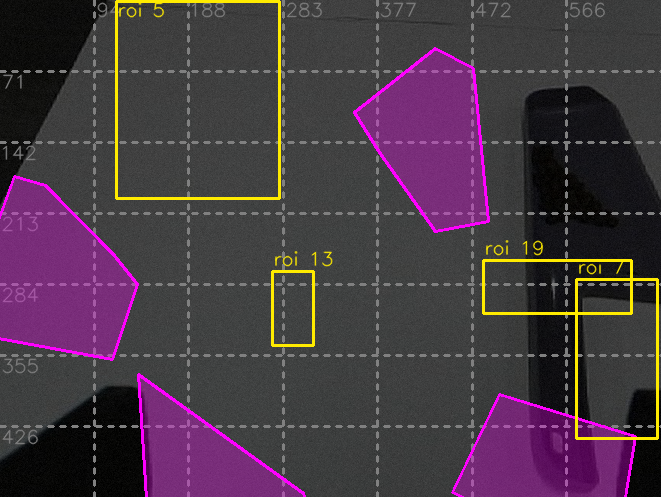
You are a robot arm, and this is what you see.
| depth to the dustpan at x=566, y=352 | 42.0cm |
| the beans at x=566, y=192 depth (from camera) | 50.4cm |
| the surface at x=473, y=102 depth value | 57.7cm |
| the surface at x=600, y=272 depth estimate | 46.1cm |
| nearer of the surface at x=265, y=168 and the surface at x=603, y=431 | the surface at x=603, y=431 |
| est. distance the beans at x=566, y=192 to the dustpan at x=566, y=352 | 13.1cm |
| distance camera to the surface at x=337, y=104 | 57.7cm |
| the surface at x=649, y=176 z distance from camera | 51.6cm |
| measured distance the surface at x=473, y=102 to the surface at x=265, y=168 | 17.1cm |
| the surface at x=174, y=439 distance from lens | 40.3cm |
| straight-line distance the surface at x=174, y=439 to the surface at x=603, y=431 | 22.7cm |
